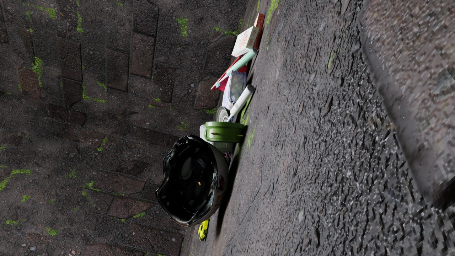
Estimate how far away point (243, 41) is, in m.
1.204
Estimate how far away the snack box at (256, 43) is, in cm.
123.4
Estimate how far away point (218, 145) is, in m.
1.082
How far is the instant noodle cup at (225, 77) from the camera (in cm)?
133.8
